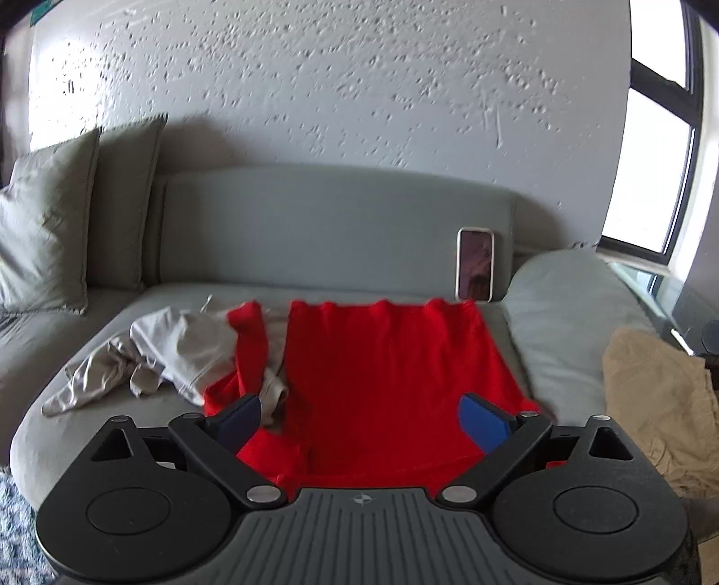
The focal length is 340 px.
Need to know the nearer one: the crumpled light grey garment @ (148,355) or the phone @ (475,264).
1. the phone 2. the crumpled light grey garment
2
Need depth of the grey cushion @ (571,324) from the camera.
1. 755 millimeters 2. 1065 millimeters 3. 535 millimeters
3
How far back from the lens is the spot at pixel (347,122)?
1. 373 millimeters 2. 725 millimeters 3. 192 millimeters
2
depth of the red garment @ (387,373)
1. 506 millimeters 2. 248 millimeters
1
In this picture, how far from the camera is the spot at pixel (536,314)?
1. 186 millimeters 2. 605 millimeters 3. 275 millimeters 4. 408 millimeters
2
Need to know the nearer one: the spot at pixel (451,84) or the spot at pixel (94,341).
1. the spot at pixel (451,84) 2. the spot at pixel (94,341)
2
